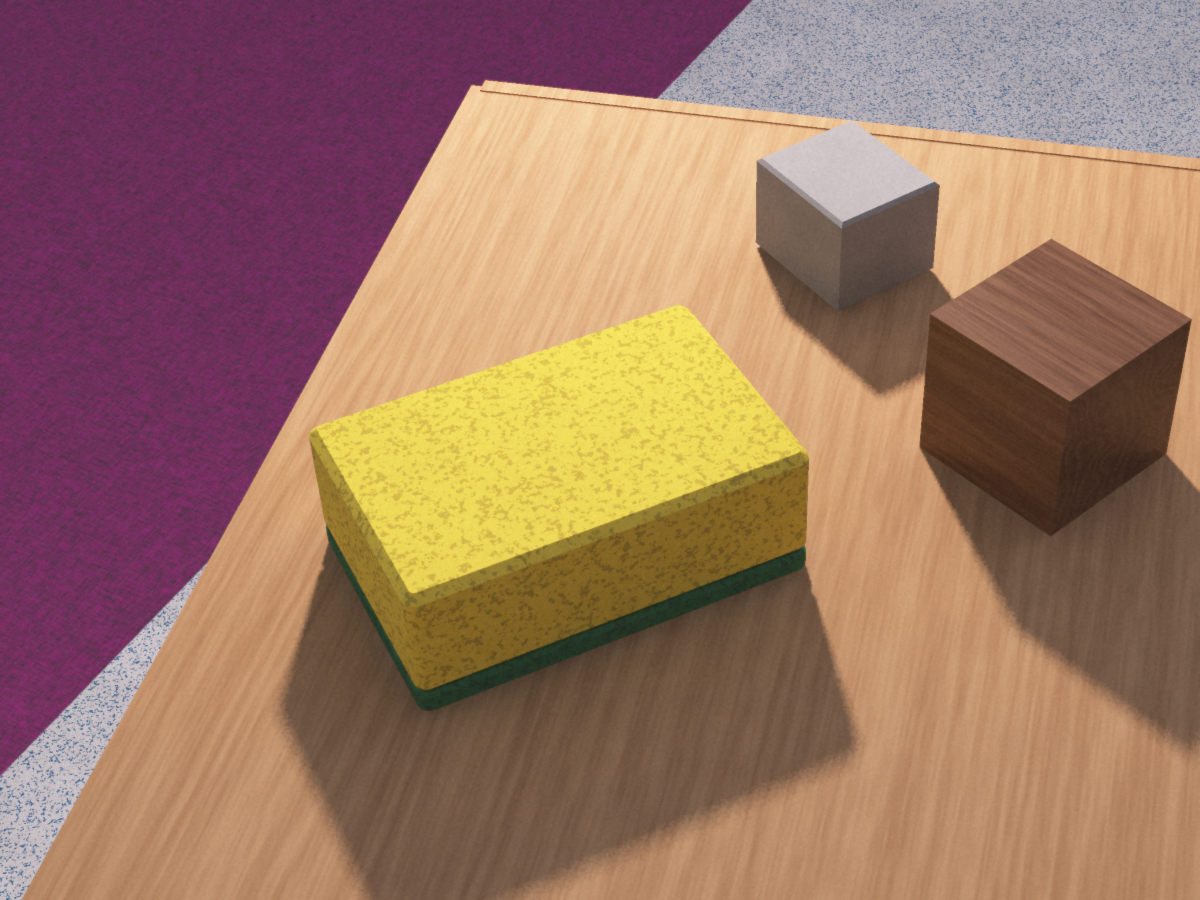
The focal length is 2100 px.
Report the depth value at the sponge at (560, 503).
About 446 millimeters.
Relative to the camera, is the block at (846, 214) farther off than the surface at (230, 97)? Write 1 for yes and 0 for no.
0
Report the depth value at the surface at (1019, 330).
I'd estimate 472 millimeters.
For this image, determine the depth of the surface at (810, 356).
Its depth is about 533 millimeters.
Can you tell me which is farther away, the surface at (416, 833) or the surface at (989, 145)?
The surface at (989, 145) sits farther back.
Work out how far the surface at (957, 718) is from the camera's viewpoint.
Maybe 444 millimeters.
What's the camera's distance to the surface at (375, 291)?
The camera is 560 millimeters from the surface at (375, 291).
